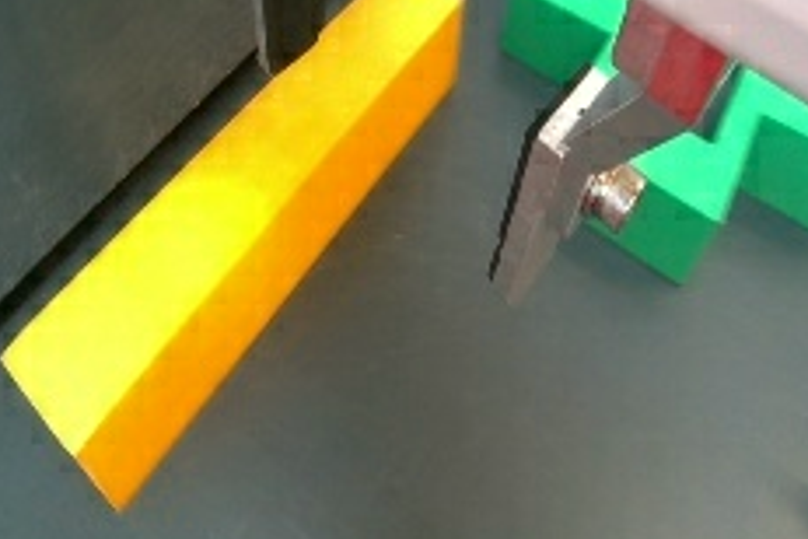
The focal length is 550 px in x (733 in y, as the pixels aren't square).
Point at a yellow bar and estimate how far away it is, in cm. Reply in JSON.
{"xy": [243, 239], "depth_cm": 17.8}
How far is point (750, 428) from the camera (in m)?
0.185
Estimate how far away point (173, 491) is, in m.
0.177
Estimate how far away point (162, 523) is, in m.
0.172
